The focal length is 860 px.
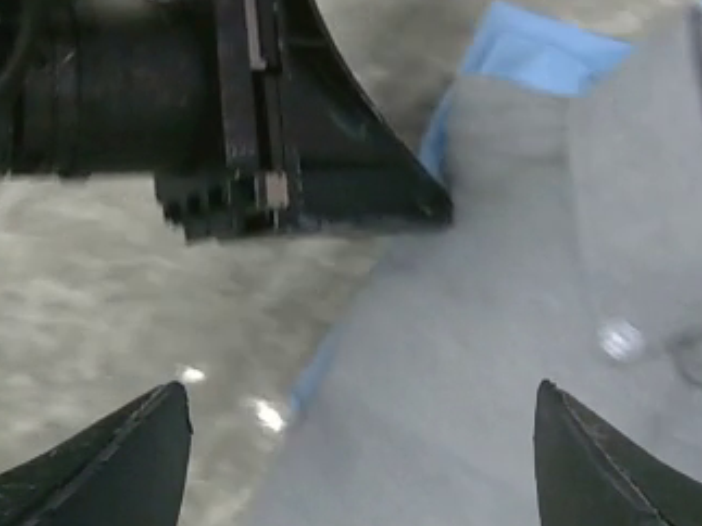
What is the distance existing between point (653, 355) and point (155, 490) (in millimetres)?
215

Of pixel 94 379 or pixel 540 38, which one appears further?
pixel 94 379

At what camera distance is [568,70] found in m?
0.327

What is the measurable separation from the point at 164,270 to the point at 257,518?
0.409ft

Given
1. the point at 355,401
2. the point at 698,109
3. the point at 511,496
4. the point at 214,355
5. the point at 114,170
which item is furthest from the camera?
the point at 214,355

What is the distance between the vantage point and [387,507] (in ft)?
1.102

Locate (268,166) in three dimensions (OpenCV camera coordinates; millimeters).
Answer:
(-25, -29, 266)

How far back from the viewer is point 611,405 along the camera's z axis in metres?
0.301

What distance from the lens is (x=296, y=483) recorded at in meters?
0.359

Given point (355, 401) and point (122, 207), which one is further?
point (122, 207)

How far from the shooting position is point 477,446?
32.2cm

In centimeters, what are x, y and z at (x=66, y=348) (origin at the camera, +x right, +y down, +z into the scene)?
(-14.1, 4.3, 42.9)

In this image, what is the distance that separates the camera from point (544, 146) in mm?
326

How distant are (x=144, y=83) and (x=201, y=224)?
0.055 m

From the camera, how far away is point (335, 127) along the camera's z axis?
0.988 ft

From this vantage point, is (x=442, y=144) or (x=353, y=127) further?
(x=442, y=144)

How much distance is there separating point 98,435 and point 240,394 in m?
0.271

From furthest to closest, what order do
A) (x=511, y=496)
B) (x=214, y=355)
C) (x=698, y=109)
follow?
(x=214, y=355), (x=511, y=496), (x=698, y=109)

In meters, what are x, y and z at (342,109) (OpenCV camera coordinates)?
(-0.003, -0.053, 0.303)

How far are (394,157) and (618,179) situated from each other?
0.264ft

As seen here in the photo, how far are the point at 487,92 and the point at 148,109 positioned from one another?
14.0 centimetres

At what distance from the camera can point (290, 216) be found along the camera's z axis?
27.0cm

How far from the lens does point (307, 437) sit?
35.7cm
